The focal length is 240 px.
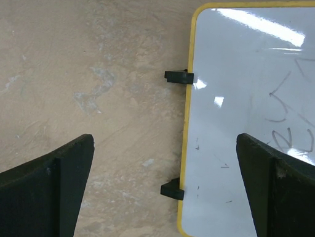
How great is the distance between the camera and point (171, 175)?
339 mm

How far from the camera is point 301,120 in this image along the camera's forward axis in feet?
0.826

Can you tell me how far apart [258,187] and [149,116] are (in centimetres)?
21.1

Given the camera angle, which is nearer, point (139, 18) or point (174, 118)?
point (139, 18)

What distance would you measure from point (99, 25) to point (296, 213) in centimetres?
26.7

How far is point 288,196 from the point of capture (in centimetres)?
8.6

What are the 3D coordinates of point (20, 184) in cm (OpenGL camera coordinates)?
(-4.3, -2.1, -7.8)

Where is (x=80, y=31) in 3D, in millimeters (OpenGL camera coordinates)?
(-87, 99, -274)

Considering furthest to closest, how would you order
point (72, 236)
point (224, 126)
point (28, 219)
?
point (224, 126)
point (72, 236)
point (28, 219)

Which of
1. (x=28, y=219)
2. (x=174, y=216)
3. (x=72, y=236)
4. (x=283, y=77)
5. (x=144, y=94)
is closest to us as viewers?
(x=28, y=219)

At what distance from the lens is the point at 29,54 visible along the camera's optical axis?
268 millimetres

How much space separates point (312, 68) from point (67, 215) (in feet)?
0.837

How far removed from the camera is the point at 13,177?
0.084 m

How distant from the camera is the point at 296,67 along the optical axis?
24.4 centimetres

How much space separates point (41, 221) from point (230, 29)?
0.248m

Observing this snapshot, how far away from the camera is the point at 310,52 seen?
23.6 cm

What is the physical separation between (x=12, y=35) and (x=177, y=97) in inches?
7.90

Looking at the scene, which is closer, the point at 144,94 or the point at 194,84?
the point at 194,84

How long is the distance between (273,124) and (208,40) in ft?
0.388

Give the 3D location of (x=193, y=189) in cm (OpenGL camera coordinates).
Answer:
(4.6, -9.0, -31.0)

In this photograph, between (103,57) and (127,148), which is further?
(127,148)

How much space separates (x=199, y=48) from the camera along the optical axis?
275 mm

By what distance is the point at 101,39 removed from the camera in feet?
0.922
